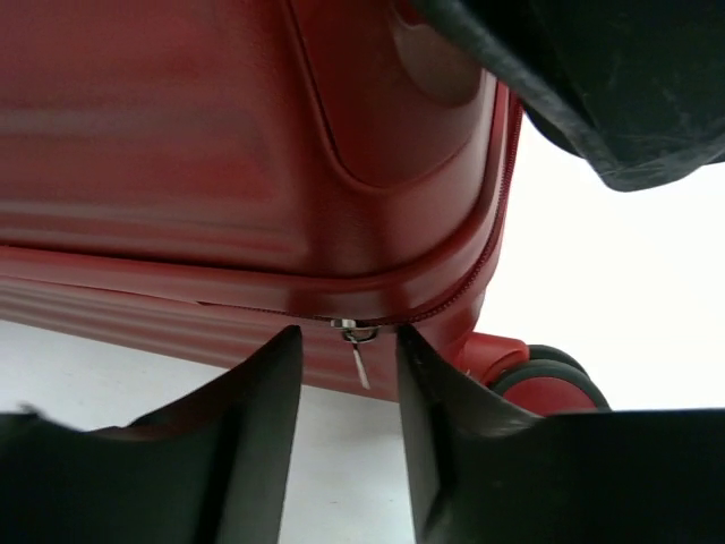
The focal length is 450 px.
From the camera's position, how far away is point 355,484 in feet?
0.759

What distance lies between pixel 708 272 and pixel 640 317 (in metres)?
0.058

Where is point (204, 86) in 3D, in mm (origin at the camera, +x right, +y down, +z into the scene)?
(-30, -35, 82)

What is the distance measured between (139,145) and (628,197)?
0.324 m

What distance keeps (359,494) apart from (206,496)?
18.8 cm

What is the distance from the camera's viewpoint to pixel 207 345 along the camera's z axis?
23.9 centimetres

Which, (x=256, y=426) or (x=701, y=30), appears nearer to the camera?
(x=701, y=30)

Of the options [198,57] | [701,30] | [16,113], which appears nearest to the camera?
[701,30]

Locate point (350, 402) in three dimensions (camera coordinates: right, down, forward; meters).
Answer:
(-0.008, 0.073, 0.257)

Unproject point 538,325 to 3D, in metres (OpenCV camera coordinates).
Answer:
(0.105, 0.031, 0.270)

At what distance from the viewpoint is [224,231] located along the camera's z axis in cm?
12.1

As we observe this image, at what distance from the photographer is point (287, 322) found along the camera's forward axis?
0.172 metres

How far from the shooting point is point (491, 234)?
14.7 centimetres

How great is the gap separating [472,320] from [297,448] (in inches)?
5.05

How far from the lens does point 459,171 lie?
0.358ft

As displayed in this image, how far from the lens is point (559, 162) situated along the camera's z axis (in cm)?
34.6

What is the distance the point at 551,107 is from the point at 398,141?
0.034m

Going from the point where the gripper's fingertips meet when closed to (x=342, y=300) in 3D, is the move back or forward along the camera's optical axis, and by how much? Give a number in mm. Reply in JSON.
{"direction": "back", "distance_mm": 27}

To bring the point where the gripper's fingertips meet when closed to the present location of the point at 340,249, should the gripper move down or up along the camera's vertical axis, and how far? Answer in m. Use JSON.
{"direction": "up", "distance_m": 0.025}

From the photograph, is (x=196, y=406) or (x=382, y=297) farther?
(x=382, y=297)

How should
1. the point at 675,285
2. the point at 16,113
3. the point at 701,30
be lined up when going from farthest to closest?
1. the point at 675,285
2. the point at 16,113
3. the point at 701,30

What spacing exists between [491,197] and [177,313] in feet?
0.478

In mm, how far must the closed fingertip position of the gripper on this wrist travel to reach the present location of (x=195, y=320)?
94

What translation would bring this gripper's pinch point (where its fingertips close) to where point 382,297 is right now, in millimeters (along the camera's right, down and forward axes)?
(10, -13, -29)

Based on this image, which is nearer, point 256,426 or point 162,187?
point 256,426

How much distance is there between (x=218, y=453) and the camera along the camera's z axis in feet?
0.212

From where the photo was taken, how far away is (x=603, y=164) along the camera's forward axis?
76mm
